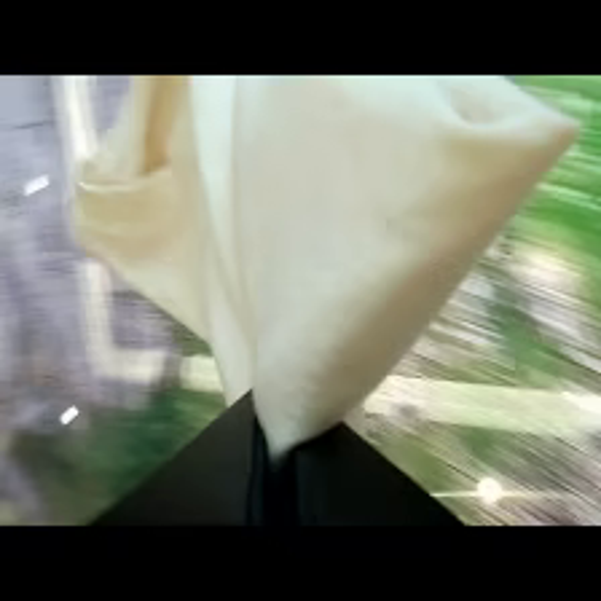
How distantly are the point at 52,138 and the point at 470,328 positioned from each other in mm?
318

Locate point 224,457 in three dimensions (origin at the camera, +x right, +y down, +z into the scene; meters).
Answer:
(-0.007, 0.024, 0.122)

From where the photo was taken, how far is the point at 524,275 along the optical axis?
31.3cm

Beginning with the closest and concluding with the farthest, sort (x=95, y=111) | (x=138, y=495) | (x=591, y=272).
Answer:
(x=138, y=495)
(x=591, y=272)
(x=95, y=111)

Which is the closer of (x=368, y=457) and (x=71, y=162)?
(x=368, y=457)

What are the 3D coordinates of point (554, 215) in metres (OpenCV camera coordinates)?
(0.141, -0.057, 0.298)

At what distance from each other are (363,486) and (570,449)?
0.868ft

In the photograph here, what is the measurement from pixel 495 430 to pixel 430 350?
0.188 feet

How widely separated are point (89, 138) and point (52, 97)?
0.045 meters

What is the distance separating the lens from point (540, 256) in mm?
307

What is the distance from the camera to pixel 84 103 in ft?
1.383

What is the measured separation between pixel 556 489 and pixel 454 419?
64mm

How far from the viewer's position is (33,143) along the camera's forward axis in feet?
1.490

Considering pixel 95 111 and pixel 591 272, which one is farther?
pixel 95 111

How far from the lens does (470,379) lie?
0.345m

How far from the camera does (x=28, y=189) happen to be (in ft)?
1.524

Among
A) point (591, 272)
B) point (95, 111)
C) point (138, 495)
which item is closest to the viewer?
point (138, 495)

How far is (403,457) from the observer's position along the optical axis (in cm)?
38.0

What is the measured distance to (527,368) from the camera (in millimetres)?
327

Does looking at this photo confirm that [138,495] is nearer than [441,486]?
Yes

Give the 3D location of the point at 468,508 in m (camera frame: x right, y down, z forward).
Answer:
(0.123, 0.104, 0.367)

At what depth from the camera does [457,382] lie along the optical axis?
0.349m
